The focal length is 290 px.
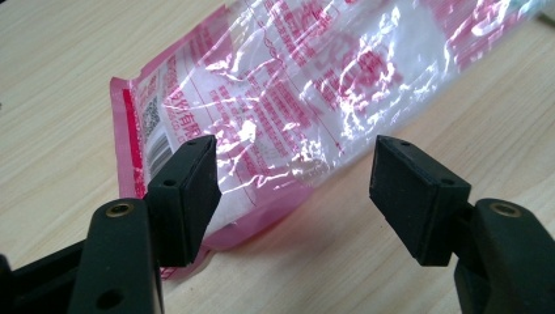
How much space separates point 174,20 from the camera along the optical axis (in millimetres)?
257

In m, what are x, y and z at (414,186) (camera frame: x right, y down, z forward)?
(0.038, 0.008, 0.078)

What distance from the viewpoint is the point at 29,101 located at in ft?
0.81

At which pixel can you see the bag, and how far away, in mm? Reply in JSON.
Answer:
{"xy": [295, 98], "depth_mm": 141}

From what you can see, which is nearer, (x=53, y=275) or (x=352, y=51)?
(x=53, y=275)

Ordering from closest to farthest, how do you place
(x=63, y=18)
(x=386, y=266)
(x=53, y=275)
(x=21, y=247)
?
(x=53, y=275) < (x=386, y=266) < (x=21, y=247) < (x=63, y=18)

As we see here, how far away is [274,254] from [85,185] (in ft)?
0.45

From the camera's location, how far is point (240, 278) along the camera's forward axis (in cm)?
13.9

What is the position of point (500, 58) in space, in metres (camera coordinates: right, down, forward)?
(0.131, -0.058, 0.166)

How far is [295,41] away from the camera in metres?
0.15

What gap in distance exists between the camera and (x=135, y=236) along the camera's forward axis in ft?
0.20

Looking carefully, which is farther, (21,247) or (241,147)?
(21,247)

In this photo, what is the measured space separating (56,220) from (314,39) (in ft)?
0.63

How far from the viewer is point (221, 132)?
14.3cm

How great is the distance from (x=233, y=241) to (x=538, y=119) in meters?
0.17

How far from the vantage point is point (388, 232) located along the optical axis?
13.5 centimetres

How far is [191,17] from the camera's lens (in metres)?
0.25

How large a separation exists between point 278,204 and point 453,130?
0.10 metres
